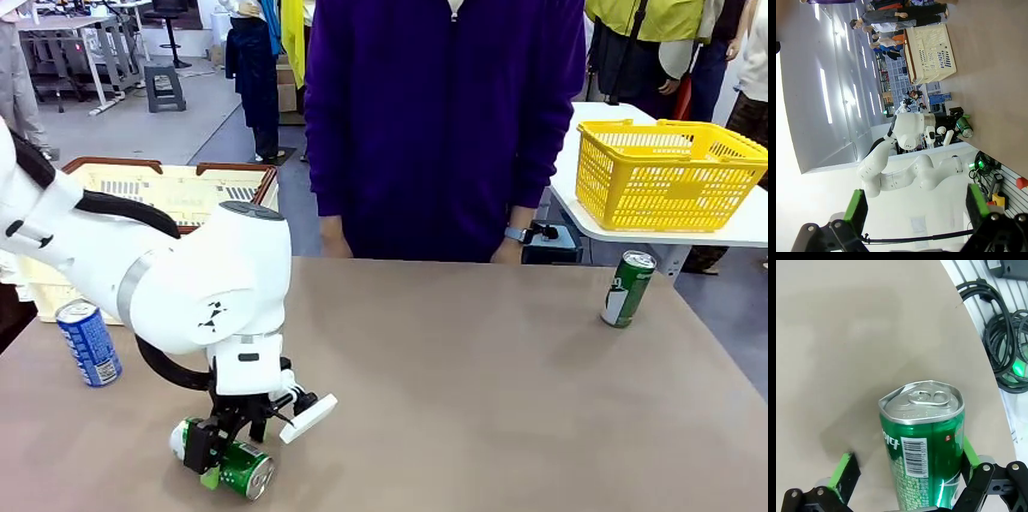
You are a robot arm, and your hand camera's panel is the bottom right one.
Which of pixel <960, 466> and pixel <814, 493> is at the greater distance from the camera?
Options: pixel <960, 466> | pixel <814, 493>
=> pixel <960, 466>
Of pixel <890, 454> and pixel <998, 405>, is the latter farther from the camera?
Options: Yes | No
=> Yes
Judging by depth only, is the green can at <920, 444> nearer to the viewer than pixel <936, 349>?
Options: No | Yes
=> Yes
Looking at this photo, would you say pixel <876, 297> is nearer to the camera than pixel <853, 443>?
Options: No | Yes
=> Yes
